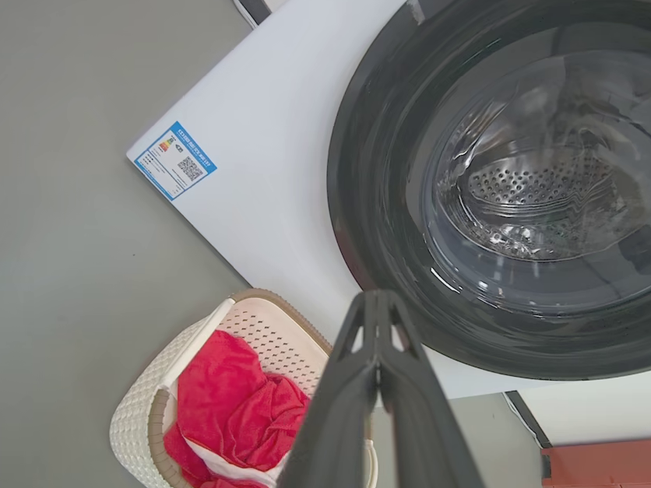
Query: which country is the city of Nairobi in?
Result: Nairobi is in Kenya.
Query: What's the depth of the laundry basket @ (142, 419) in this frame? [inches] No need to be exact. Say it as you would aloud.
Result: sixteen inches
Query: distance camera the spot at (84, 312)
[inches] No need to be exact. Say it as you would aloud.
Result: twenty inches
Query: Measure how much further back the spot at (61, 164) is relative to the spot at (442, 16). [inches] No need to be exact. Say it as you would aloud.
Result: seven inches
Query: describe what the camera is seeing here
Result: A white front-loading washer seen at a tilt, with a light-coloured basket of red fabric beside it on a grey floor and dark gripper fingers at the bottom.
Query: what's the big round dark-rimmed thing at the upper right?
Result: It's the door of a front-loading washing machine.
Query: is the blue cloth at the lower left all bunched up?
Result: It's bunched up, but red, not blue.
